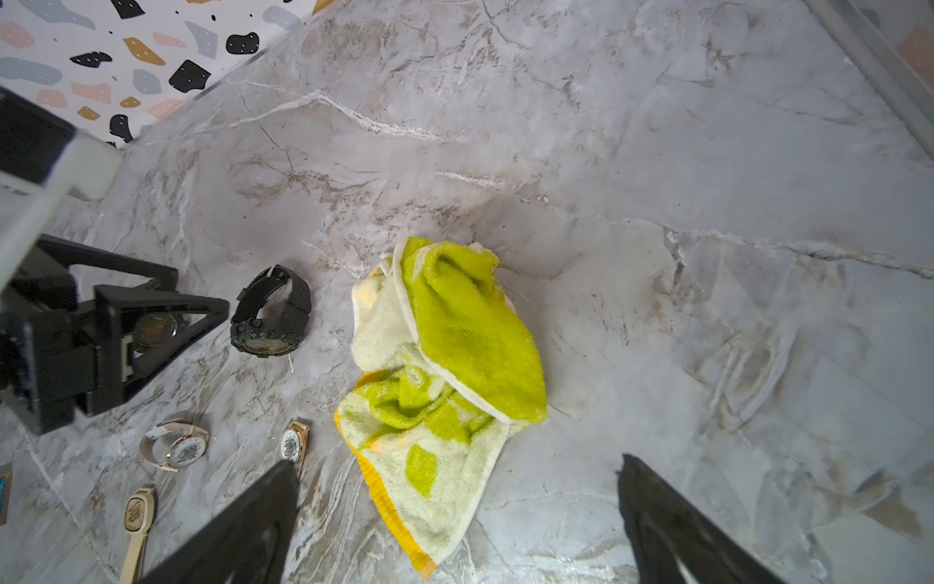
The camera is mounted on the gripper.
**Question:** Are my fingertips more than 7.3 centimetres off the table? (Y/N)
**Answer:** Y

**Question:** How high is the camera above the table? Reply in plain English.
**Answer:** The camera is 25.5 centimetres above the table.

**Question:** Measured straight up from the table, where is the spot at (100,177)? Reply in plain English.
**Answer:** The spot at (100,177) is 17.2 centimetres above the table.

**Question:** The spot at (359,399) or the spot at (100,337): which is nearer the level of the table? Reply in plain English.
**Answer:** Of the spot at (359,399) and the spot at (100,337), the spot at (359,399) is lower.

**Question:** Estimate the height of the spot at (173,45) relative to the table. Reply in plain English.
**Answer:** Measured up from the table, the spot at (173,45) is at 4.0 centimetres.

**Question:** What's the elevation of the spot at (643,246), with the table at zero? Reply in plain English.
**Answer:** Relative to the table, the height of the spot at (643,246) is 0.0 centimetres.

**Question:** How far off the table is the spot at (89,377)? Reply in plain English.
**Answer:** The spot at (89,377) is 15.2 centimetres above the table.

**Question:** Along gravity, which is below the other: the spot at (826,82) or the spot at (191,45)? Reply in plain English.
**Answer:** The one that's lower is the spot at (826,82).

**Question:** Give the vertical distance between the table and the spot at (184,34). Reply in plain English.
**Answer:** The spot at (184,34) is 4.1 centimetres above the table.

